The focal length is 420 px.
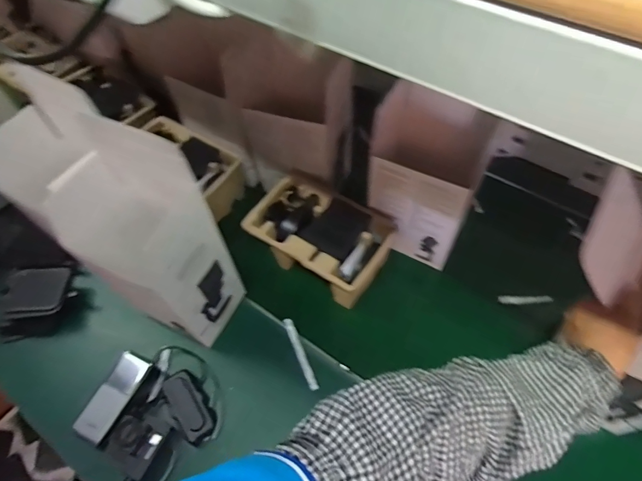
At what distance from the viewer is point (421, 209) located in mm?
652

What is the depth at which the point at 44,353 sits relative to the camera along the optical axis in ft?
2.490

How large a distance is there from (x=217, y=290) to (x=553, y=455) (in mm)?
492

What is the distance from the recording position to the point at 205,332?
685mm

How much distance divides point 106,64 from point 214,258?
78.8 cm

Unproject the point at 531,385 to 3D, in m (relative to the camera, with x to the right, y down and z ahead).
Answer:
(0.176, 0.122, 0.349)

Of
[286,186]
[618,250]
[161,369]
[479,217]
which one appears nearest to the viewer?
[618,250]

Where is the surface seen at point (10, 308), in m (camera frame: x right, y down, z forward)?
(-0.547, 0.120, 0.732)

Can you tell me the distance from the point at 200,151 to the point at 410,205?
43.8 centimetres

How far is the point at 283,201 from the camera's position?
751 mm

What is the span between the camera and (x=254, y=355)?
68.9cm

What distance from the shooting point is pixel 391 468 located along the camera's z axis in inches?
10.61

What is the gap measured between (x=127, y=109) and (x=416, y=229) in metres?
0.711

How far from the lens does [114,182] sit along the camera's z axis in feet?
1.813

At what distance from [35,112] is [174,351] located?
17.24 inches

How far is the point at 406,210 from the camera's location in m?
0.669

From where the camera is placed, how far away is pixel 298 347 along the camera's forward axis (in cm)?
69.6

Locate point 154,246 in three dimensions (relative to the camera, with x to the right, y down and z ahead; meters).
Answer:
(-0.195, 0.007, 0.487)

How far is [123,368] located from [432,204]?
53.9 cm

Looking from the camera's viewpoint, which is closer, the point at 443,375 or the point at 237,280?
the point at 443,375

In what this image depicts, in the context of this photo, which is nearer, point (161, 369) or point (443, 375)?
point (443, 375)

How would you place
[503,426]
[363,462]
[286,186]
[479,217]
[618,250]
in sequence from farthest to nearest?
[479,217] > [286,186] > [618,250] > [503,426] > [363,462]
